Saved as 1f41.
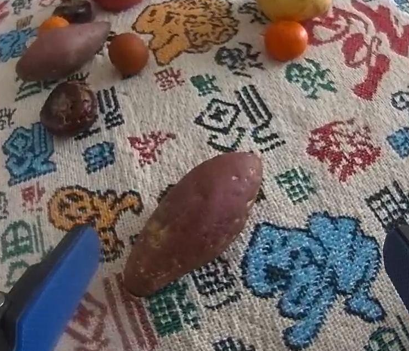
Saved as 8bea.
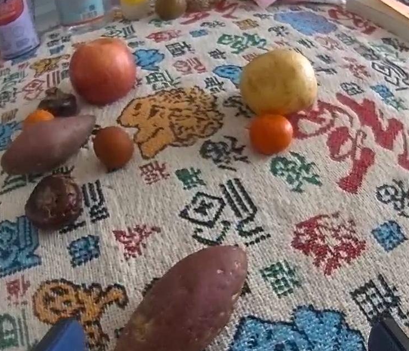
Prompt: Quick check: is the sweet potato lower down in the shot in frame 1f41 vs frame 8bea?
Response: no

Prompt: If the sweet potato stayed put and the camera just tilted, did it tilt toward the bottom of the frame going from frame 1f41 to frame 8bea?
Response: no

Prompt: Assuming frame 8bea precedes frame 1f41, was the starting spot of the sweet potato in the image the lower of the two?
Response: yes

